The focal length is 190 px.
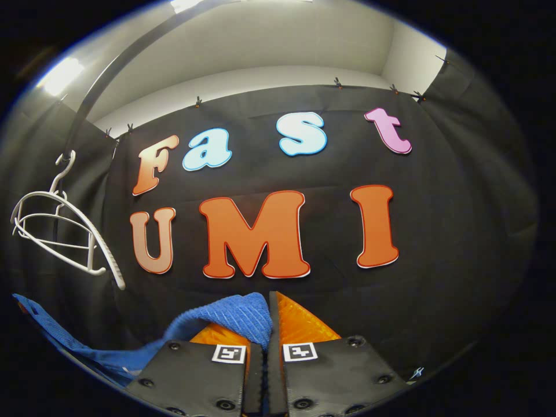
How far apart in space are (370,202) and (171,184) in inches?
32.81

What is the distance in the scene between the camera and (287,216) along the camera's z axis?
2.040 feet

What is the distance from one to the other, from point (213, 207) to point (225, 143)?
33.4 centimetres

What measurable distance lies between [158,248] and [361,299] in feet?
2.773

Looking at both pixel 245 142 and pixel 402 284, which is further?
pixel 245 142

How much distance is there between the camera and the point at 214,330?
2.99 inches

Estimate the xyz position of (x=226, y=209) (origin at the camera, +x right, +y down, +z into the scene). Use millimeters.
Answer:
(-191, 3, 663)

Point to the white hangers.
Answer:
(62, 231)

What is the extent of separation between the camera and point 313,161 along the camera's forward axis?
660 millimetres

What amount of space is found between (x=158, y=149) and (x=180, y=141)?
156 millimetres

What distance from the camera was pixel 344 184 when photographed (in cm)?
62.3

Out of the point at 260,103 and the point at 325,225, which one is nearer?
the point at 325,225

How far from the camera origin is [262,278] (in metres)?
0.585

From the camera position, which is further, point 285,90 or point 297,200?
point 285,90

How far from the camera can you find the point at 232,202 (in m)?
0.667

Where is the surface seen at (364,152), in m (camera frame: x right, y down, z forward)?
(0.345, -0.251, 0.645)

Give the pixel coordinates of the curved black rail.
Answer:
(114,63)

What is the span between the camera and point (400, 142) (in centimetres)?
63.7

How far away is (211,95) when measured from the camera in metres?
1.050
